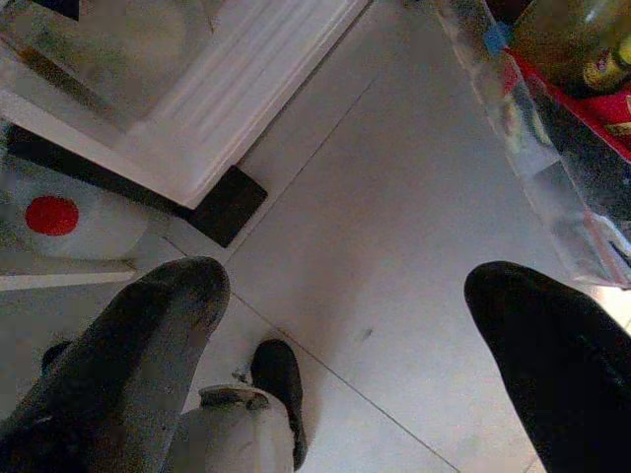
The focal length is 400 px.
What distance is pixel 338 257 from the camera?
0.679 m

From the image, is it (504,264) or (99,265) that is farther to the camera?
(99,265)

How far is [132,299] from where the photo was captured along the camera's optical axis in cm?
7.1

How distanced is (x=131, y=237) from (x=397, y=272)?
423 millimetres

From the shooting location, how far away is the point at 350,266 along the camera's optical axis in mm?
679

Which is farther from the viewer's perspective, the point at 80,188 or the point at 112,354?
the point at 80,188

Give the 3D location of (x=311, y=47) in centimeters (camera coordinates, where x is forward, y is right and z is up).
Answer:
(62.2, -0.2, 29.4)

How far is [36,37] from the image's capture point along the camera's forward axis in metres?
0.416

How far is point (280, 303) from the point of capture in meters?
0.671

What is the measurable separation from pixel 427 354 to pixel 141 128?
577mm

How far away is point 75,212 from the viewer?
43.6 centimetres

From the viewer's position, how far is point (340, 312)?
0.674 metres

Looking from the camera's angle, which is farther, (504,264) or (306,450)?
(306,450)

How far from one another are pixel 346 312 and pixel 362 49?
454 millimetres

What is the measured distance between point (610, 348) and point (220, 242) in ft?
2.029

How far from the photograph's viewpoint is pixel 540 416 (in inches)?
2.91

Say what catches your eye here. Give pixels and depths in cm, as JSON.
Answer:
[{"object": "small black block", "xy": [228, 205], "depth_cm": 62.3}]

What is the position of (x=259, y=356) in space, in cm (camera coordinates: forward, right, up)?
(64.0, -8.4, -19.5)
